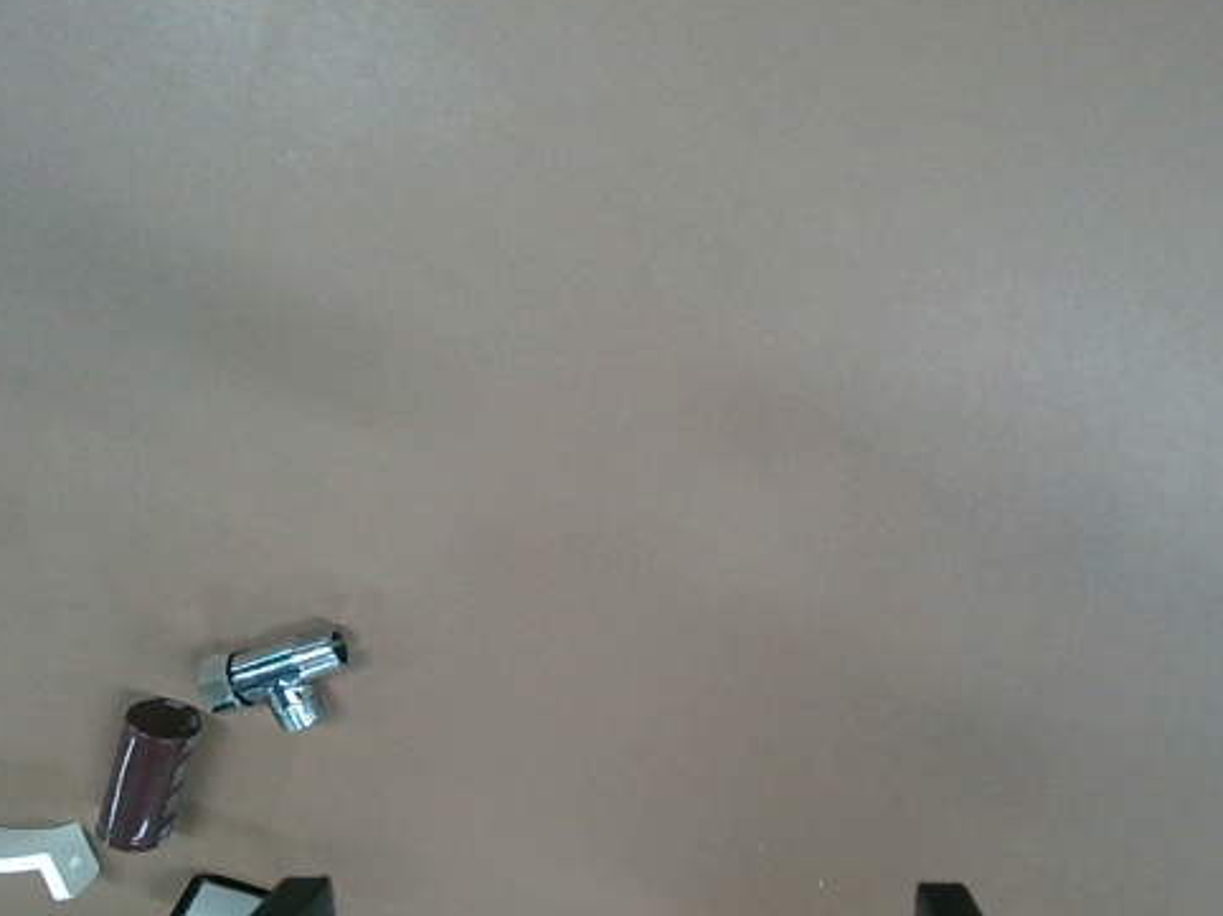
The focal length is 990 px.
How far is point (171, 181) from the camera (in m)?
0.361
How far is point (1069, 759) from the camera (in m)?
0.461
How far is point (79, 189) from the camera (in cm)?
36.0
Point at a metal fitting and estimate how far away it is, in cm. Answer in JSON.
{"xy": [280, 678], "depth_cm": 40.8}
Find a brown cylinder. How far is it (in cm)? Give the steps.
Location: (150, 772)
Opposite edges: (126, 850), (169, 698)
Size in the image = √((169 − 126)² + (850 − 698)²) = 158 px
True size ≈ 6.7 cm
Distance from the camera = focal length × true size ÷ size in the image = 990 × 6.7 ÷ 158 = 42.0 cm
